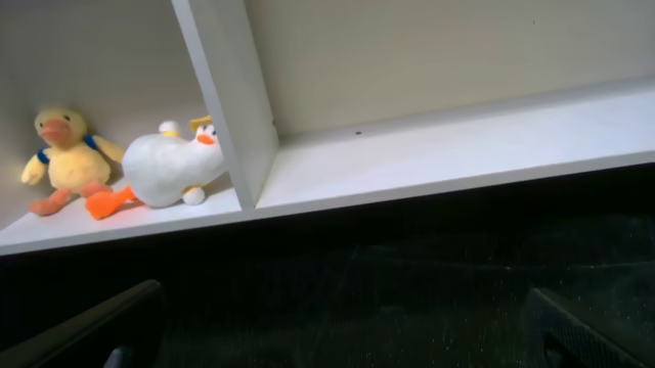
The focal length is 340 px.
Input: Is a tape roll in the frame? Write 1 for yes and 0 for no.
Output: 0
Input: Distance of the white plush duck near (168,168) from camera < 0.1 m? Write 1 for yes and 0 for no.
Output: 0
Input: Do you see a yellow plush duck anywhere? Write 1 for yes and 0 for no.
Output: 1
